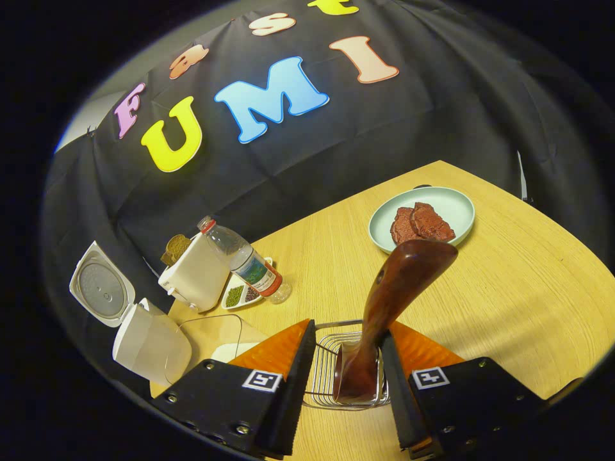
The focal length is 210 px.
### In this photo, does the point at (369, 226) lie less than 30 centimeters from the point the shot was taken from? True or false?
false

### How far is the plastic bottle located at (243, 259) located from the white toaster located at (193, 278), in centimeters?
approx 26.4 centimeters

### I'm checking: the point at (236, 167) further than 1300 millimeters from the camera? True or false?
false

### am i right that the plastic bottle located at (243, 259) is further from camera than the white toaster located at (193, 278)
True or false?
false

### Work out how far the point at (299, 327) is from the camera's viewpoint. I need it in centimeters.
Around 12.7 centimeters.

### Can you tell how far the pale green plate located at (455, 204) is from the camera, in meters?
Looks like 0.308 meters.

